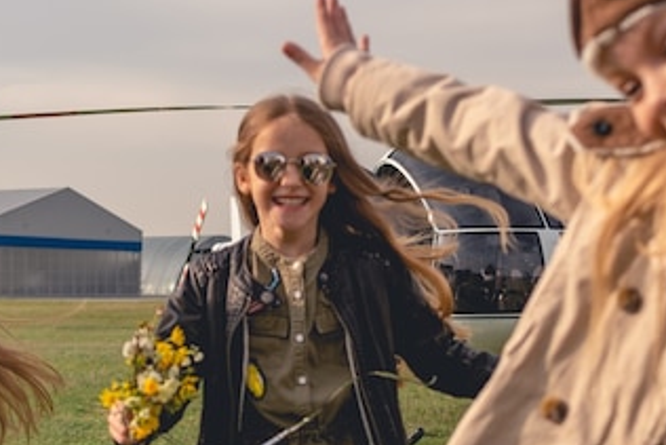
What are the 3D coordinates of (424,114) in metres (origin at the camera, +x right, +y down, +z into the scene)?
(0.20, -0.23, 2.61)

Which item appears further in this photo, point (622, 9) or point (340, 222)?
point (340, 222)

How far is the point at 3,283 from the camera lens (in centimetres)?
5398

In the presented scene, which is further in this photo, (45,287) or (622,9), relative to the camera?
(45,287)

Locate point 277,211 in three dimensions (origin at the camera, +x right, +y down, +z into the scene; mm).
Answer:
(-184, -34, 4034)

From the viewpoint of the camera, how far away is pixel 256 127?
4.22 metres

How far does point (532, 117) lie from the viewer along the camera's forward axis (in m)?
2.52

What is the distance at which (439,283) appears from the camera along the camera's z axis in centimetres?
416

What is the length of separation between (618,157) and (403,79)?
2.08 ft

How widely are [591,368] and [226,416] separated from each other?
1856mm

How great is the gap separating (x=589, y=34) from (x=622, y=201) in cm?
31

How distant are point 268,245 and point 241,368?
0.44 meters

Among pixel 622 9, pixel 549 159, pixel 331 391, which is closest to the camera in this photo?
pixel 622 9

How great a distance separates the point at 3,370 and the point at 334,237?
117cm

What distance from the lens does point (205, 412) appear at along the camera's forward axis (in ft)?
12.8

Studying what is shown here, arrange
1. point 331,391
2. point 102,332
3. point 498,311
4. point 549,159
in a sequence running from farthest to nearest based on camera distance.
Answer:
point 102,332
point 498,311
point 331,391
point 549,159

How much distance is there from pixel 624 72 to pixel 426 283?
2169mm

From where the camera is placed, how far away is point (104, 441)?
9981 millimetres

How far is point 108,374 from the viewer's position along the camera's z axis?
15532 millimetres

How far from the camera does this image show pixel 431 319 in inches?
159

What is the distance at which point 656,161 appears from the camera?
2.18 meters

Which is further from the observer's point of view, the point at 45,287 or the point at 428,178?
the point at 45,287

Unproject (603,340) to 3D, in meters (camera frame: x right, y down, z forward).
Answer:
(0.49, 0.21, 2.20)
